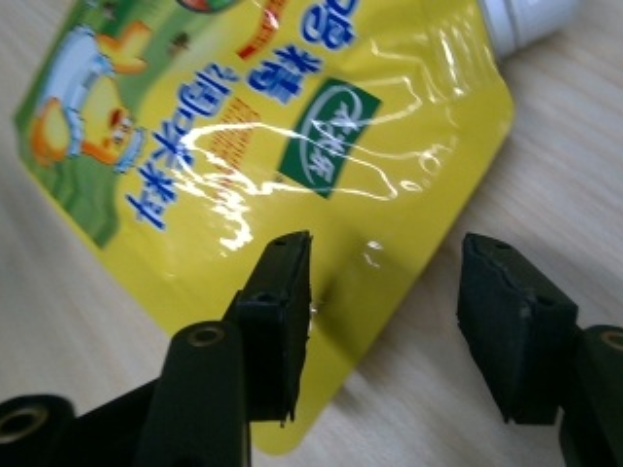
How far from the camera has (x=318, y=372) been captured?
4.31 inches

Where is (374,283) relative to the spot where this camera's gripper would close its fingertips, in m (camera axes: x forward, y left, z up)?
(0.000, 0.001, -0.007)

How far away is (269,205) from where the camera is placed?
0.117 meters

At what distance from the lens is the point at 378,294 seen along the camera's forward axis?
11.4 cm

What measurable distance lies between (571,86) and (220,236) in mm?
109

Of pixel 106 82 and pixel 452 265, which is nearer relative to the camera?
pixel 452 265

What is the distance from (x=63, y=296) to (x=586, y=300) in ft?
0.650

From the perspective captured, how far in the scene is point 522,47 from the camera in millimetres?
121

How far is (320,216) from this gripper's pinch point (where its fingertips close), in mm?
20

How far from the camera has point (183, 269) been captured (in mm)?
138

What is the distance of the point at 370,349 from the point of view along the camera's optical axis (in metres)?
0.124

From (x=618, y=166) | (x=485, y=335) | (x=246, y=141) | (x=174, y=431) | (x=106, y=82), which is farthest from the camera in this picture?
(x=106, y=82)

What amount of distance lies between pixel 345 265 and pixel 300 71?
6.2cm

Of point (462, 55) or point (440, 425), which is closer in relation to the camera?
point (462, 55)

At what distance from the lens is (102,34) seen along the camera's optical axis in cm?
17.3

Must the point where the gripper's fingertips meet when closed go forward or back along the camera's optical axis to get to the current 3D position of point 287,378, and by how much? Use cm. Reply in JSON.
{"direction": "back", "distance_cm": 3.9}

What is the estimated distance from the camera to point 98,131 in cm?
16.4

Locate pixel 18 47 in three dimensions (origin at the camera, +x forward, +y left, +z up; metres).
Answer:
(0.253, 0.166, 0.106)

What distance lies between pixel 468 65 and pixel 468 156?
2.0 centimetres

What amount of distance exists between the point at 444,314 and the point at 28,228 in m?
0.199

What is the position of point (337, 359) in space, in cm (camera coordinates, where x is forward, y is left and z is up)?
(11.2, -0.7, -3.3)

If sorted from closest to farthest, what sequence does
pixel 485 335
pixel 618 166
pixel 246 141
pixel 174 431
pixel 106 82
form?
1. pixel 174 431
2. pixel 485 335
3. pixel 618 166
4. pixel 246 141
5. pixel 106 82

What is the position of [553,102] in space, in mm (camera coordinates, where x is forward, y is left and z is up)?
(114, -69, 37)

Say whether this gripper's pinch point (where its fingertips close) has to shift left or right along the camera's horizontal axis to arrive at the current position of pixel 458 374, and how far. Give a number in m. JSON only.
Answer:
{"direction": "right", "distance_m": 0.022}

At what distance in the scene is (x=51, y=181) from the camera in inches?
7.17

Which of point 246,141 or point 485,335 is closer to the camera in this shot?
point 485,335

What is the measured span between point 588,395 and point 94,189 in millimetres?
165
